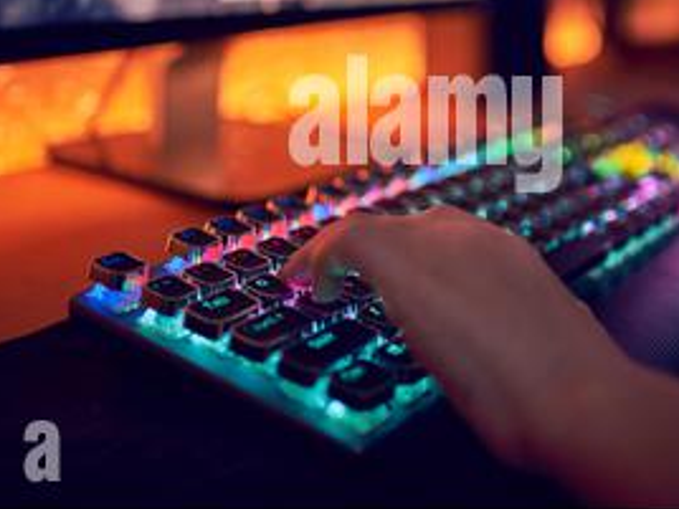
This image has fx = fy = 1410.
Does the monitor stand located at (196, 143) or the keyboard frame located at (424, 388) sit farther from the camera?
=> I think the monitor stand.
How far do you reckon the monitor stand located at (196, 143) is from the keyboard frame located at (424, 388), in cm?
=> It's about 37.6 cm.
